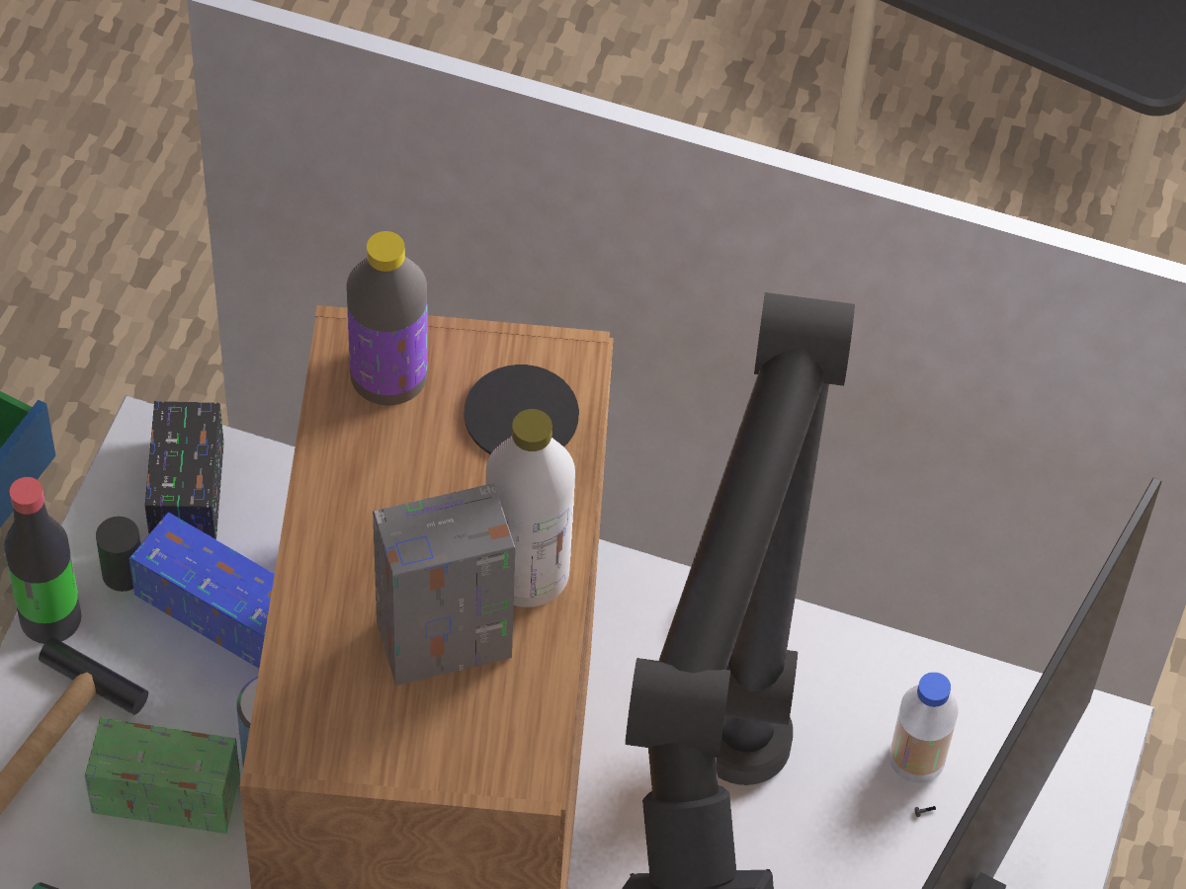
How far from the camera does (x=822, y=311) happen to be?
2.778m

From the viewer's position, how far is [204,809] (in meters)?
3.159

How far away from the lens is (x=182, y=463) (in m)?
3.333

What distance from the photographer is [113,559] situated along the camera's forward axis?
10.779ft

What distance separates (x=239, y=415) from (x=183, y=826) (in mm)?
820

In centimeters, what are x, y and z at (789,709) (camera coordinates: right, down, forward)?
(18.1, 24.5, 313.3)

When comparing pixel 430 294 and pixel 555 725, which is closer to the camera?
pixel 555 725

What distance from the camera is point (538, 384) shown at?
9.268 ft

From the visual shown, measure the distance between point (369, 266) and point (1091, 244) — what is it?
0.812 m

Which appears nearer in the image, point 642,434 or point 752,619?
point 752,619

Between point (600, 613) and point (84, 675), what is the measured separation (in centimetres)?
50.5

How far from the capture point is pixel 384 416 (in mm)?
2807

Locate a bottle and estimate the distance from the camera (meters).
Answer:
(536,506), 2.588 meters

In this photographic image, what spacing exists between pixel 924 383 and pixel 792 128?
47.72 inches

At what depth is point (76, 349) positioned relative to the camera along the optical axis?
4344 mm

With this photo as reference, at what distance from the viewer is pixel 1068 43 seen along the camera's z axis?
13.393 ft

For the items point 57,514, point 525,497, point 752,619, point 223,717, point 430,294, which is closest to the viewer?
point 525,497

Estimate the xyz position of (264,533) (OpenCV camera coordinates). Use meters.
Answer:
(-0.327, 0.089, 3.378)
